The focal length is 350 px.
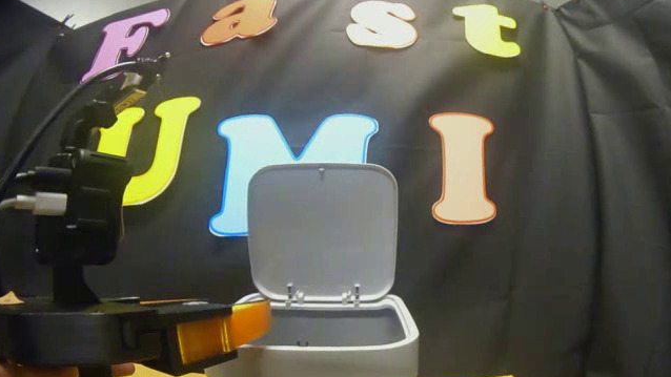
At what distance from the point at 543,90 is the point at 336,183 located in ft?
2.47

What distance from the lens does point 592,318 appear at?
60.9 centimetres

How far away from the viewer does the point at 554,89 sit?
0.79 meters

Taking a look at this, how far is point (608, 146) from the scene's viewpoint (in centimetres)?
67.5

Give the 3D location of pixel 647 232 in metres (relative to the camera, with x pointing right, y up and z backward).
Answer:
(0.711, -0.066, -0.528)

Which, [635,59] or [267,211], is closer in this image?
[267,211]

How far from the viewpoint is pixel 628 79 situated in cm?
62.7

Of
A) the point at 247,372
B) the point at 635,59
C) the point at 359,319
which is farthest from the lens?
the point at 635,59

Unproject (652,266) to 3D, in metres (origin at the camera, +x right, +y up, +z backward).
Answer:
(0.714, -0.154, -0.495)

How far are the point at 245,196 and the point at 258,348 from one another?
1.714 ft

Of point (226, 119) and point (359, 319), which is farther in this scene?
point (226, 119)

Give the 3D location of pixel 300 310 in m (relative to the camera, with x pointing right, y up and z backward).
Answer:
(-0.052, -0.177, -0.416)

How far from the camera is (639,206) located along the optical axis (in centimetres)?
56.3

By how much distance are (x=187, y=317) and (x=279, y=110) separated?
0.67 meters

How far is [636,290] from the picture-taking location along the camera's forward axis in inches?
20.24

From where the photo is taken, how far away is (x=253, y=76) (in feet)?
2.64

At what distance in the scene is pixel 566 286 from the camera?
66.5 cm

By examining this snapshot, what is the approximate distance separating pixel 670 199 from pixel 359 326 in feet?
2.49

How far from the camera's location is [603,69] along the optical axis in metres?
0.71

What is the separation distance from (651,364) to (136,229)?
1297 mm

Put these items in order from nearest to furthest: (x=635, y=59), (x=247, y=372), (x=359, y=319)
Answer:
(x=247, y=372)
(x=359, y=319)
(x=635, y=59)

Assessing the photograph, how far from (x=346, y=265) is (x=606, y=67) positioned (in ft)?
3.16

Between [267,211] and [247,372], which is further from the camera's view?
[267,211]
